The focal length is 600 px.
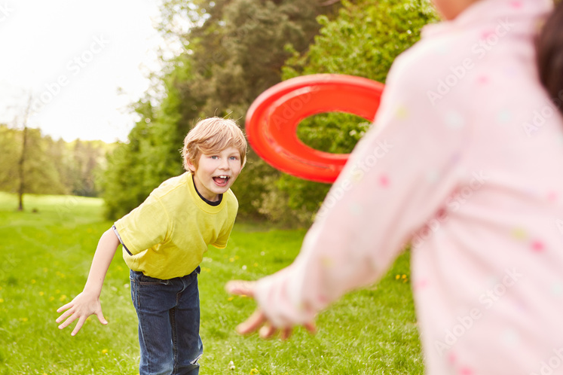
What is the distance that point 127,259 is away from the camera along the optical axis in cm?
307

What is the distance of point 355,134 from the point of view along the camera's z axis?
388 inches

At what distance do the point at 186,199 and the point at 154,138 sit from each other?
71.3 feet

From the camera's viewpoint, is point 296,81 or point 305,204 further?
point 305,204

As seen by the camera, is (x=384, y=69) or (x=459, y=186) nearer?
(x=459, y=186)

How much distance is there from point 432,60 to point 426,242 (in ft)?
1.21

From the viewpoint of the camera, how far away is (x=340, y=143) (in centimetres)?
1188

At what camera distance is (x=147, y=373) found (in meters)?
3.06

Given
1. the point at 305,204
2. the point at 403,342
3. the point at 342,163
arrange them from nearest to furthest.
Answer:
the point at 342,163 → the point at 403,342 → the point at 305,204

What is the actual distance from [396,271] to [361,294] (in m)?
1.52

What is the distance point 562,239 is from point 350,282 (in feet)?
1.37

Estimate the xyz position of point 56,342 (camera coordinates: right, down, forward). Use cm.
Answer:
(-206, 143, 538)

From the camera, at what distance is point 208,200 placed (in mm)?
3140

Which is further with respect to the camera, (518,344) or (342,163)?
(342,163)

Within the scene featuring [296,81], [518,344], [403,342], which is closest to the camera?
[518,344]

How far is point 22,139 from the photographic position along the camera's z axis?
1846cm

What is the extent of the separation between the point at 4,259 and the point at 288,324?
1055 cm

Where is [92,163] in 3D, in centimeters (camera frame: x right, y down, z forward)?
(-834, -108, 2612)

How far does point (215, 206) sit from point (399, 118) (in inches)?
82.1

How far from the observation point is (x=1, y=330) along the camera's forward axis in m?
5.69

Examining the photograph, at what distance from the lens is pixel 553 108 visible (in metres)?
1.22

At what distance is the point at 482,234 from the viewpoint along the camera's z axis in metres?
1.16

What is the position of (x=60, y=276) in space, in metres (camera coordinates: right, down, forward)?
(-3.26, 1.32, 8.68)
